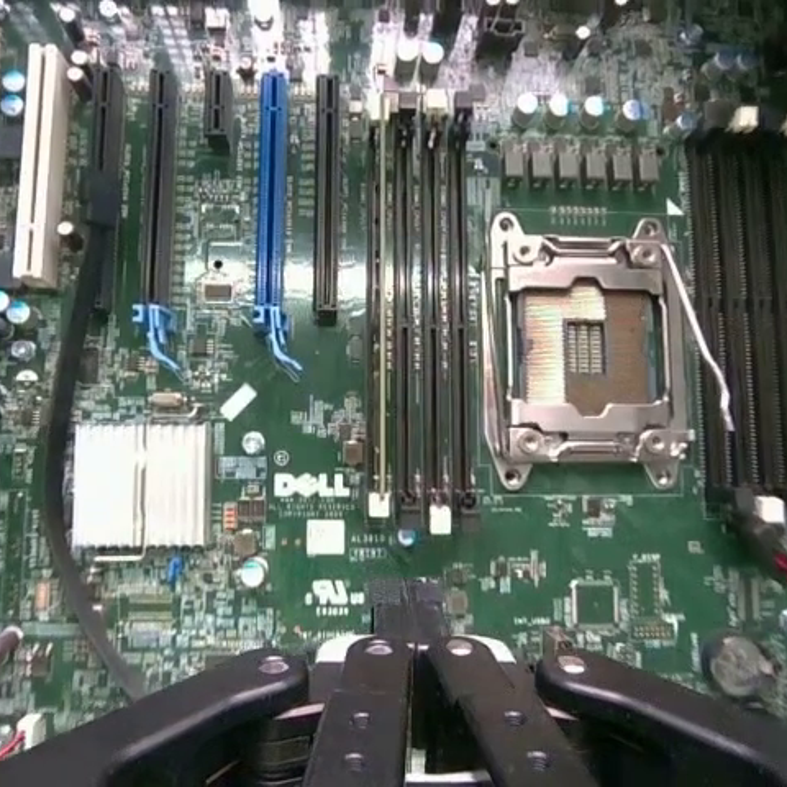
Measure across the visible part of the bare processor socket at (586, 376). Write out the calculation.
Real size ≈ 8.4 cm
Edge pixels: (585, 239), (587, 462)
Size in the image = √((587 - 585)² + (462 - 239)²) = 223 px
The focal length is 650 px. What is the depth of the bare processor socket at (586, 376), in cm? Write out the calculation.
Distance from the camera = focal length × real size / size in the image = 650 × 8.4 / 223 = 24.5 cm
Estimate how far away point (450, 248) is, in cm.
24.1
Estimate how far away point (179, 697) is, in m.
0.090
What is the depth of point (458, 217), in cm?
24.2
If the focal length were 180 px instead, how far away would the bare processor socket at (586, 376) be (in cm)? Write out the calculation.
Distance from the camera = focal length × real size / size in the image = 180 × 8.4 / 223 = 6.8 cm
